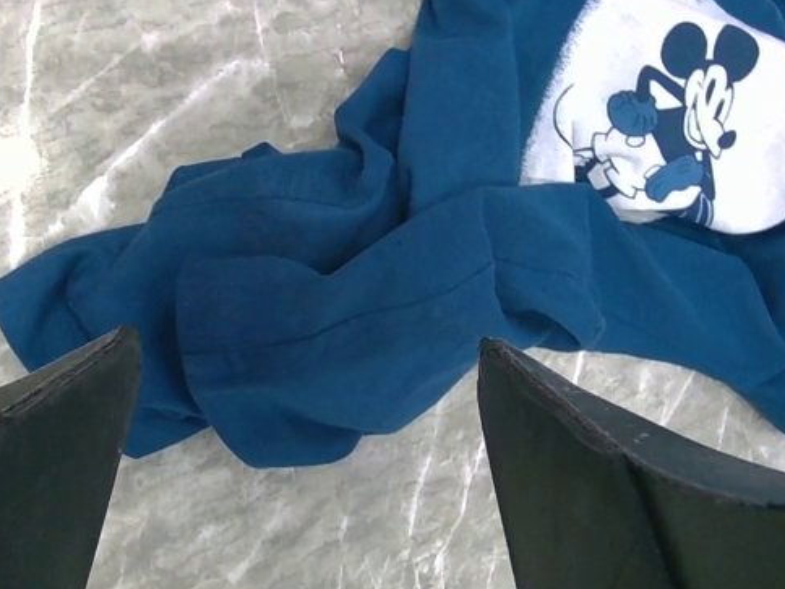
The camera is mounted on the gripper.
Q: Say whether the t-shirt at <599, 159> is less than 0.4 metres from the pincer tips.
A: Yes
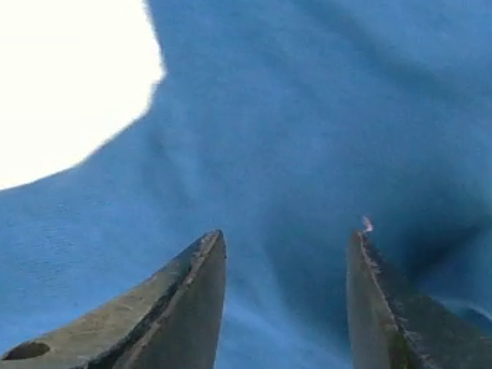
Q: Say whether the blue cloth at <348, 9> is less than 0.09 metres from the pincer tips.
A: Yes
